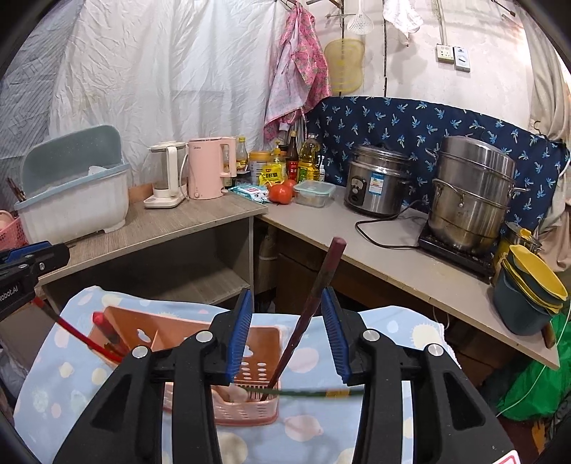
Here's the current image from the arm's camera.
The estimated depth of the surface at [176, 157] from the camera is 63.0 centimetres.
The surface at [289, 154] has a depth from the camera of 104.7 centimetres.
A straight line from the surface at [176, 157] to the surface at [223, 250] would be 49.5 centimetres long.
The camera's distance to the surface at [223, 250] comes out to 100.4 centimetres.
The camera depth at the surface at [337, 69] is 101.1 centimetres.
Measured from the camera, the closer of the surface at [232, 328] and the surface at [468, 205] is the surface at [232, 328].
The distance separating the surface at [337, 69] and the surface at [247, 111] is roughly 63.5 centimetres.
